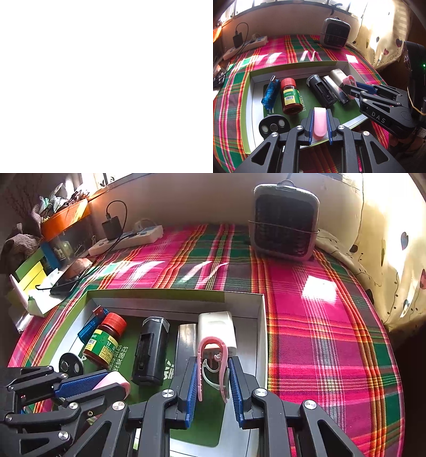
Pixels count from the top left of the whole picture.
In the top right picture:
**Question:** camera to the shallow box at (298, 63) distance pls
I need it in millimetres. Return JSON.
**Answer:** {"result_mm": 157}

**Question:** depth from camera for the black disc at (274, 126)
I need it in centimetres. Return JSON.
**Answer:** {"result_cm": 9}

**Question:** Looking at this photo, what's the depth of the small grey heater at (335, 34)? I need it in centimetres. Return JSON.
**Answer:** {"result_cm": 26}

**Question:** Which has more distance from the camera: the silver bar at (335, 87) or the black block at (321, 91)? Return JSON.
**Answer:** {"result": "silver bar"}

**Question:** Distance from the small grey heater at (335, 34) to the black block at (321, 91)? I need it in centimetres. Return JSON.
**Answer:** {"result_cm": 26}

